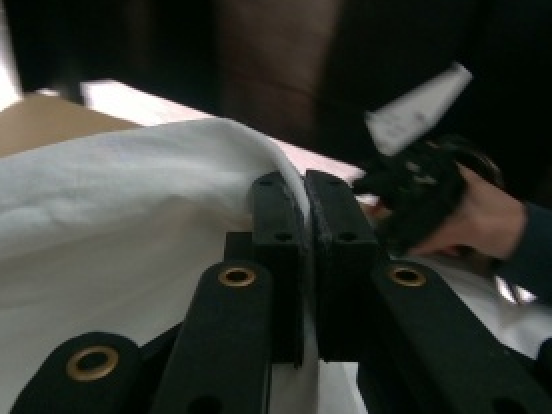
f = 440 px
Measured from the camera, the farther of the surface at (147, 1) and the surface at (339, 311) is the surface at (147, 1).
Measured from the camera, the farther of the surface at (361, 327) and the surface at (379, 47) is the surface at (379, 47).
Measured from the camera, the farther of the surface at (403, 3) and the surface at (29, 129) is the surface at (403, 3).
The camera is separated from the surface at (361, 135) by 1277mm.
